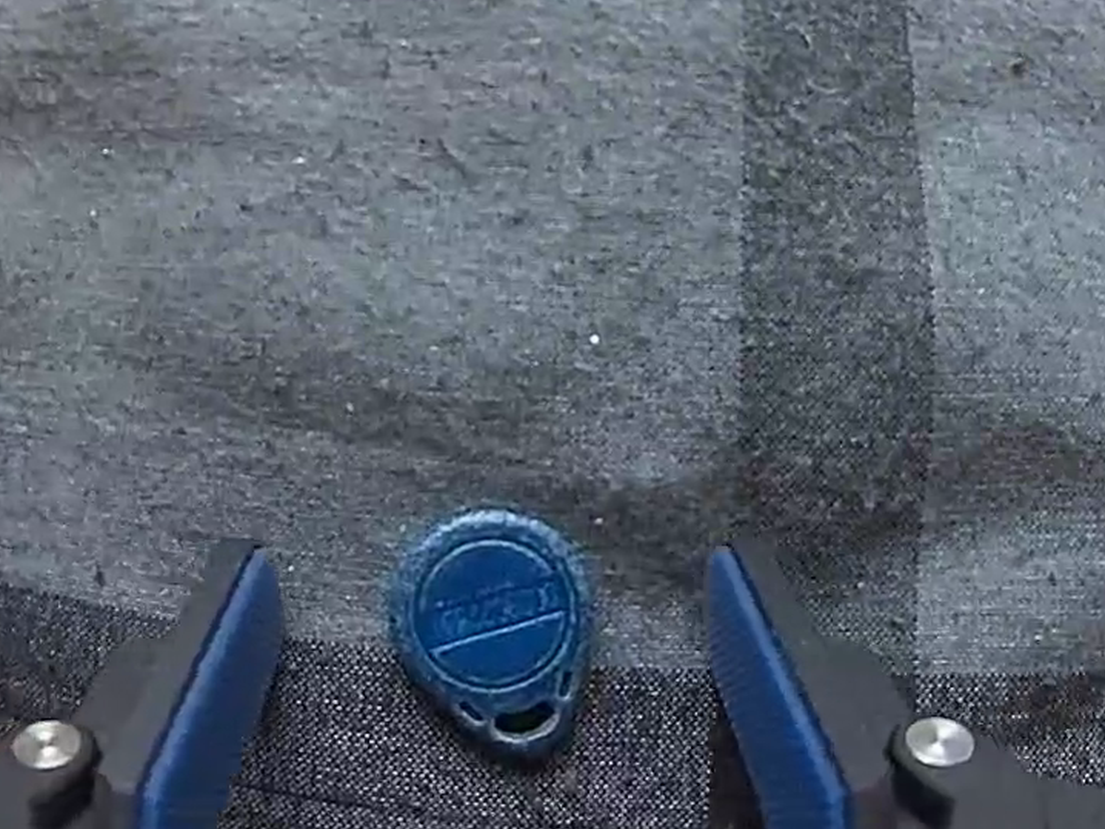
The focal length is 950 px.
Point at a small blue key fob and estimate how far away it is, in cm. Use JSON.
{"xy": [491, 597], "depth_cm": 12.1}
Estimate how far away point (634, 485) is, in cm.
12.6
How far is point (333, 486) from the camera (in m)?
0.13
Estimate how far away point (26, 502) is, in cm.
13.2
